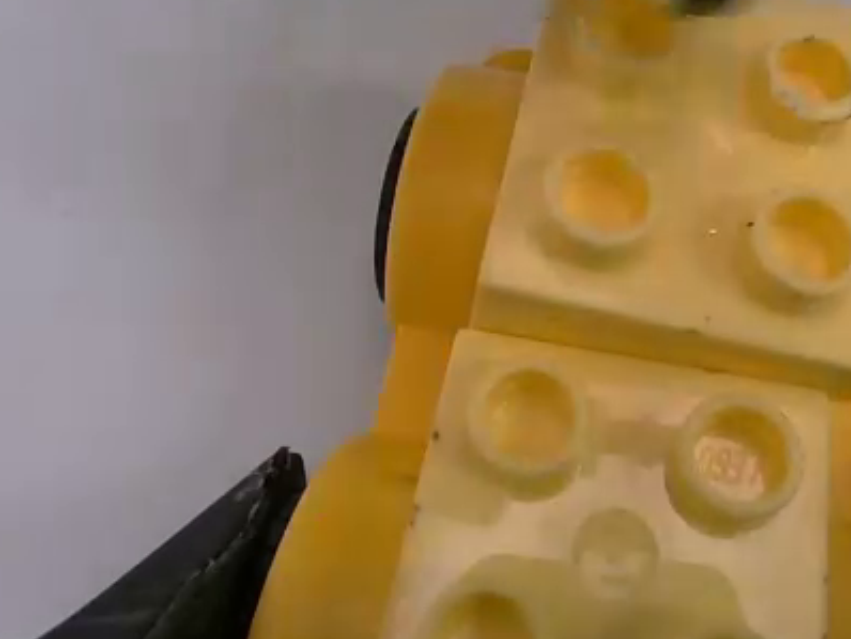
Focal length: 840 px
Fingertips: closer than 60mm to the block seen at (614, 541)? Write 1 for yes and 0 for no. 1
